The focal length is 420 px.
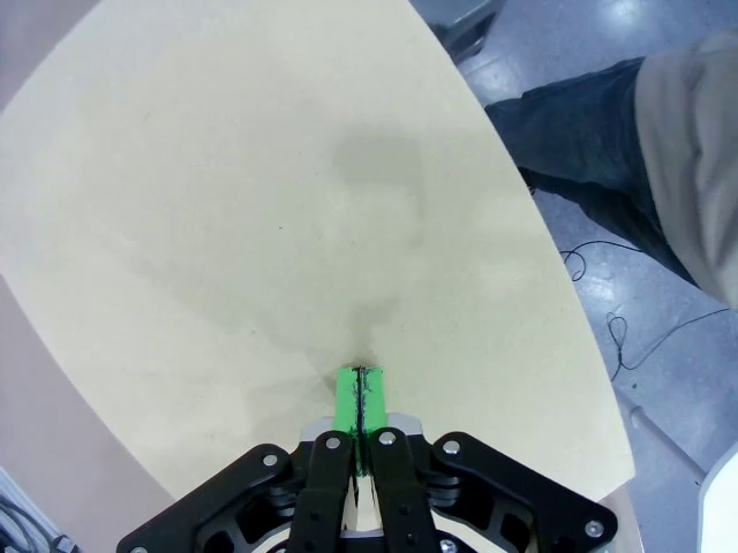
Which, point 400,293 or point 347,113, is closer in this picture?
point 347,113

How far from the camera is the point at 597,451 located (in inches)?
6.74

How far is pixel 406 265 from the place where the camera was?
14.8 centimetres

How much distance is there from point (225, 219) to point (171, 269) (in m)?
0.030

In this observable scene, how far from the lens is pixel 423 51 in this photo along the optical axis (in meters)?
0.124

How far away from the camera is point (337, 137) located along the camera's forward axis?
13.3cm

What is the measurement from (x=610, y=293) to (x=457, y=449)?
4.298ft

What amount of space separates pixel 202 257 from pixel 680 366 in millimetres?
1698

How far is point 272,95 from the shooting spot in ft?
0.416

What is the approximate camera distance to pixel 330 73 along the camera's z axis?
125 mm

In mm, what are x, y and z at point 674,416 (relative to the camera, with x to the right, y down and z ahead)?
(1233, 531, 1315)

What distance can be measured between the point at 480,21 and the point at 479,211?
82.8 centimetres

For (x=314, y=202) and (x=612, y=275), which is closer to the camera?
(x=314, y=202)

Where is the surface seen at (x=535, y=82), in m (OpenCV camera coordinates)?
(0.490, -0.601, 1.067)

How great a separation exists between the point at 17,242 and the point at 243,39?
13.3 centimetres

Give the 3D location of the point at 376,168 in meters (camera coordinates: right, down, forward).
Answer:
(0.002, -0.039, 0.137)

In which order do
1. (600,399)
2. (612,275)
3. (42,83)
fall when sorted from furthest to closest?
1. (612,275)
2. (600,399)
3. (42,83)

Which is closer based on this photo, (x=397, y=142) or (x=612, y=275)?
(x=397, y=142)

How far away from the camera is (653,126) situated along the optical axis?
0.334 m

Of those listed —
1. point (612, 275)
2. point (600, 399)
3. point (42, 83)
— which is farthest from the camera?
point (612, 275)

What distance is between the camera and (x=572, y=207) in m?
1.105

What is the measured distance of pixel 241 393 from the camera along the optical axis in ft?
0.531

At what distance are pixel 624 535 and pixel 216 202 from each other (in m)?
0.496
